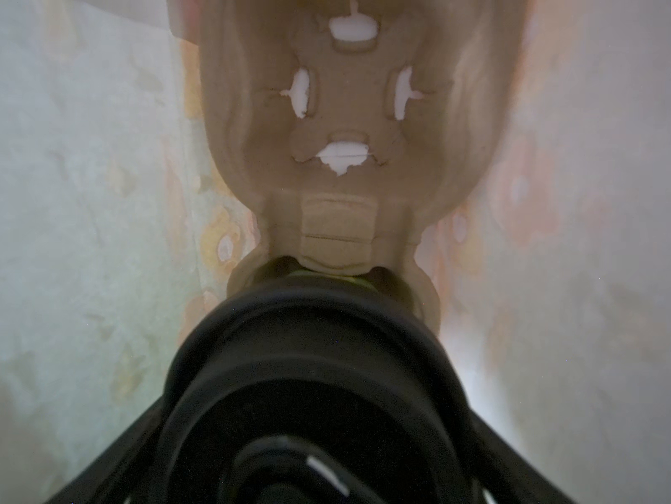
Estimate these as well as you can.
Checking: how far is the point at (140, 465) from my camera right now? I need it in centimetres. 6.7 centimetres, roughly.
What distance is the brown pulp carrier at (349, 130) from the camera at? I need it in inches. Close to 4.8 inches.
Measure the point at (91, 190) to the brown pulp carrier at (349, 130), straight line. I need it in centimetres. Around 16.4 centimetres.
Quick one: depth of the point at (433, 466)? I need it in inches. It's roughly 2.6 inches from the lens.
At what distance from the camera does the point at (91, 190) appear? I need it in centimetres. About 16.0 centimetres.
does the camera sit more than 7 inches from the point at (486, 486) No.
